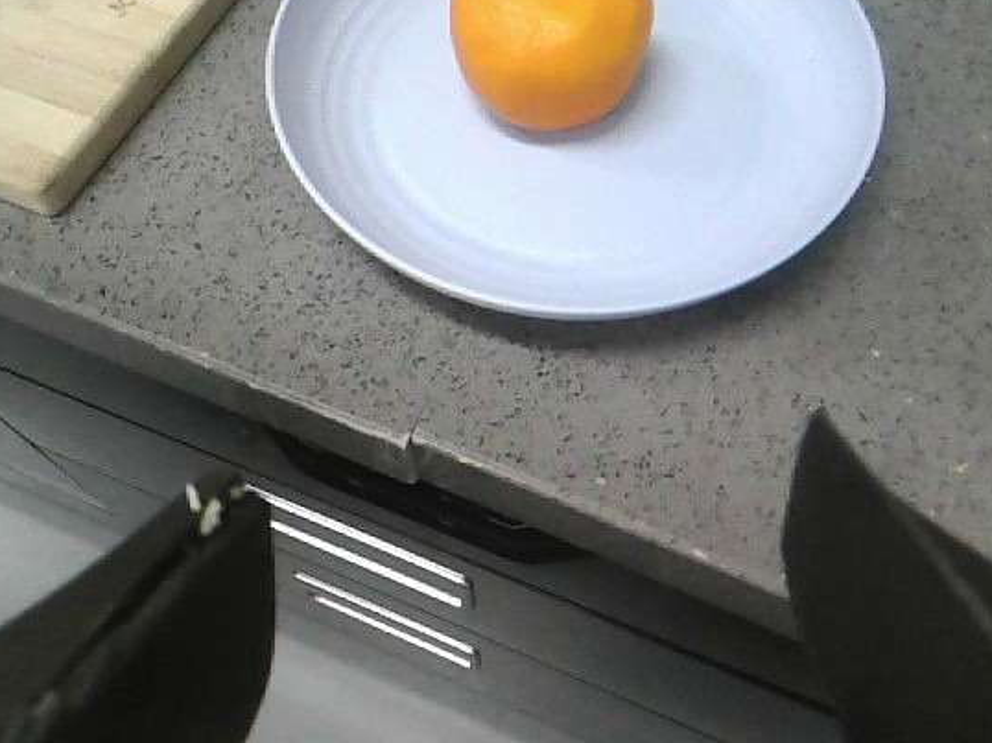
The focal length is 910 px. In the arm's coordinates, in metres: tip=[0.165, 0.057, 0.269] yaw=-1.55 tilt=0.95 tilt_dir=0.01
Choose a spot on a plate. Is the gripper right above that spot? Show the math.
Plate: pixel (651, 209)
Spot straight below the gripper: (523, 722)
Offset right in the picture ≈ 0.051 m
Offset up in the picture ≈ 0.169 m
Picture right, in the arm's axes = (cos(yaw), sin(yaw)) = (cos(-1.55), sin(-1.55)) = (0.021, -1.000)
Picture up, in the arm's axes = (-sin(yaw), cos(yaw)) = (1.000, 0.021)
Move = offset right × picture right + offset up × picture up = 0.051 × (0.021, -1.000) + 0.169 × (1.000, 0.021) = (0.170, -0.047) m
Target = tip + move = (0.165, 0.057) + (0.170, -0.047) = (0.335, 0.010) m
Length of the move = √(0.170² + (-0.047)²) = 0.176 m
Lined up (within 0.02 m)? 0.176 ≥ 0.02, so no
